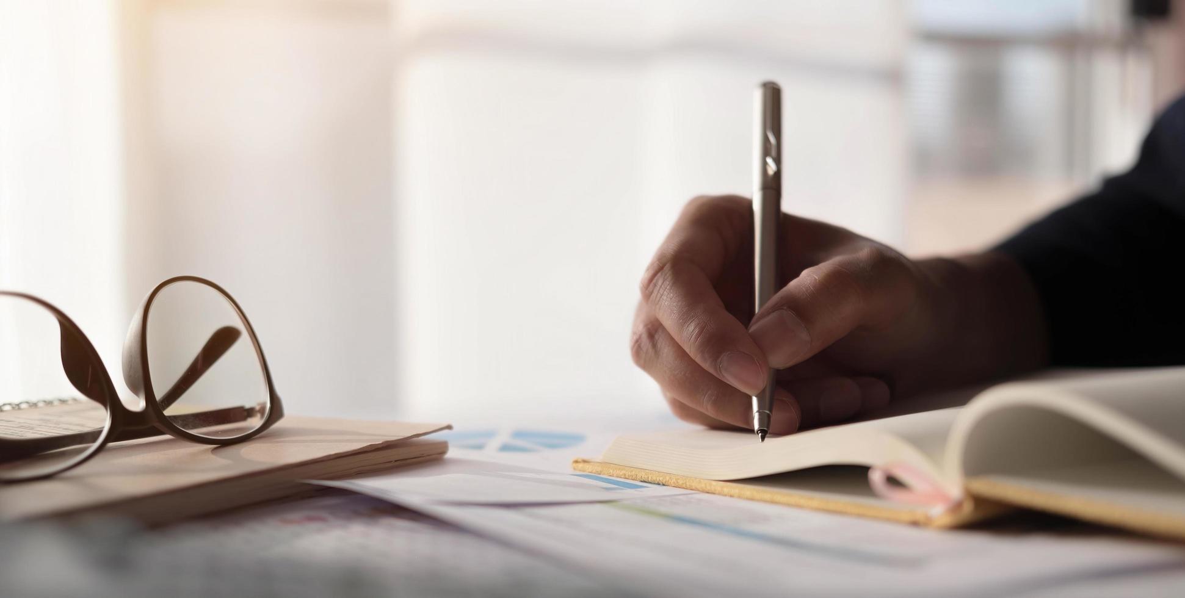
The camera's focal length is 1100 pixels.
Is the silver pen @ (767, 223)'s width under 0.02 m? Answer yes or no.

yes

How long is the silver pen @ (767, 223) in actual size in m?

about 0.140 m

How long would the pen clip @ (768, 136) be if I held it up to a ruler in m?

about 0.043 m

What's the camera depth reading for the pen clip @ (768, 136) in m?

about 0.429 m

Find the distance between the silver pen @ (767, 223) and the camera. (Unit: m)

about 0.431 m

